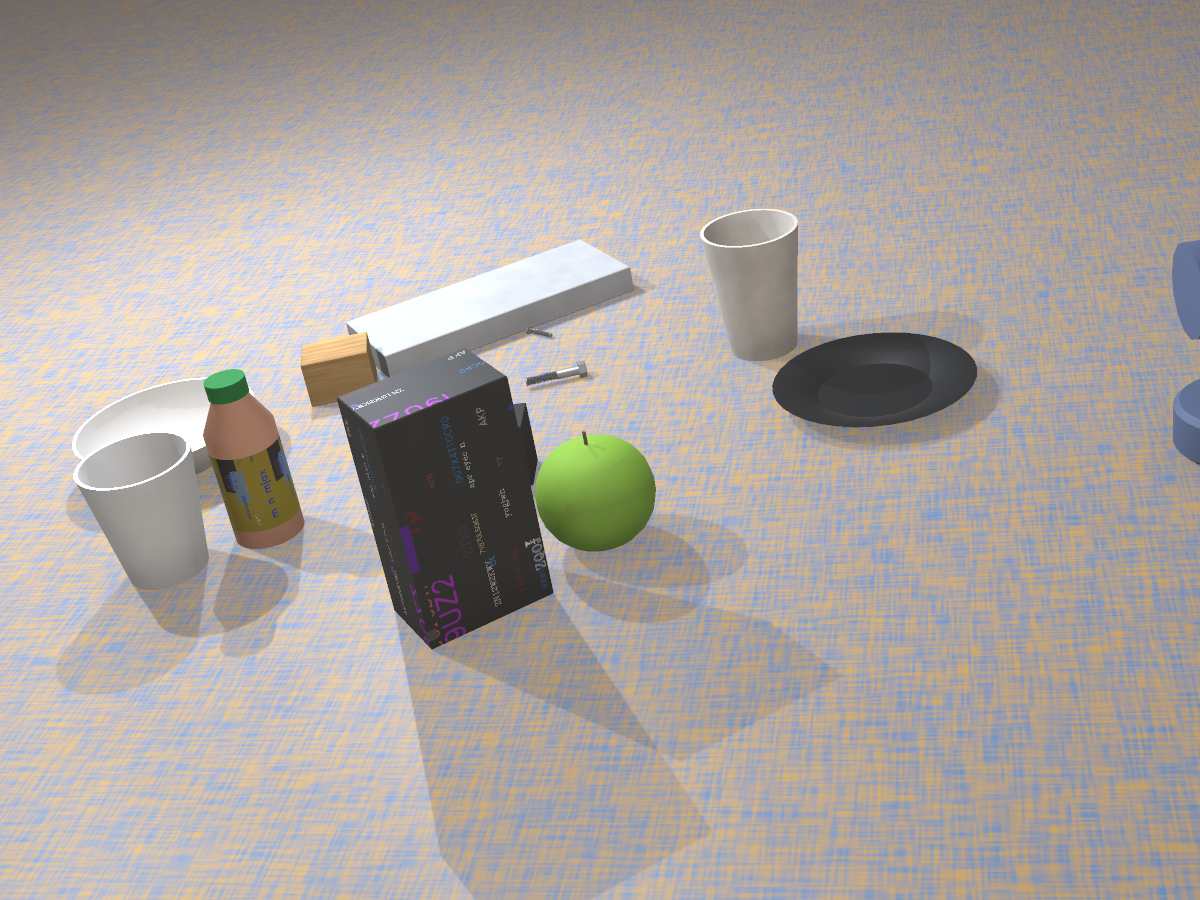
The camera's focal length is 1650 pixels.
Which is closest to the camera between the box at 448,495 and pixel 901,408? -> The box at 448,495
Which is closest to the camera between pixel 269,468 and the block at 337,367? -> Pixel 269,468
Which is closest to the camera between pixel 483,394 and pixel 805,304? -> Pixel 483,394
Which is closest to the camera between pixel 323,363 and pixel 18,846? -> Pixel 18,846
how far between the cup at 149,509 and pixel 890,394 -> 0.56 m
I'd like to know the distance between the block at 337,367 and pixel 483,394. -> 0.42 m
